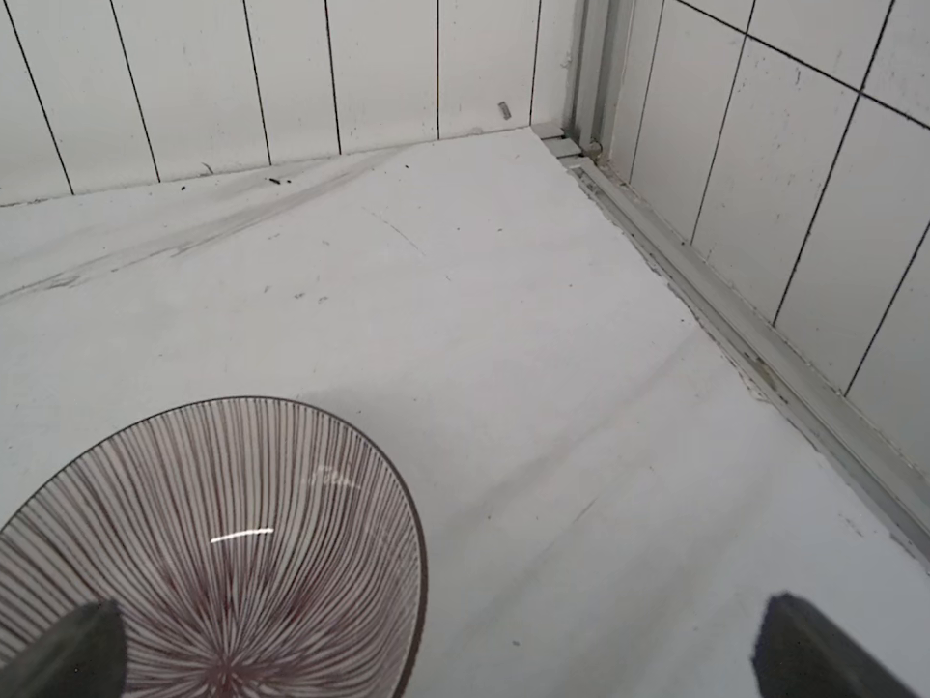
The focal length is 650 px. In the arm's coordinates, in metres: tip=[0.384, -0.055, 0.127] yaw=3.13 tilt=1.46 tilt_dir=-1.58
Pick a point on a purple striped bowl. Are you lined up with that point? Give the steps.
Purple striped bowl: at (232, 517)
Where the gripper would land, going straight down: below the image
Offset right in the image ~ -0.067 m
Offset up in the image ~ 0.081 m
Image right, in the arm's axes = (cos(yaw), sin(yaw)) = (cos(3.13), sin(3.13)) = (-1.000, 0.012)
Image up, in the arm's axes = (-sin(yaw), cos(yaw)) = (-0.012, -1.000)
Move = offset right * image right + offset up * image up = -0.067 * (-1.000, 0.012) + 0.081 * (-0.012, -1.000) = (0.066, -0.082) m
New position = tip + move = (0.384, -0.055) + (0.066, -0.082) = (0.450, -0.137) m
Distance to move = sqrt(0.066**2 + (-0.082)**2) = 0.105 m
Lined up (within 0.02 m)? 0.105 >= 0.02, so no
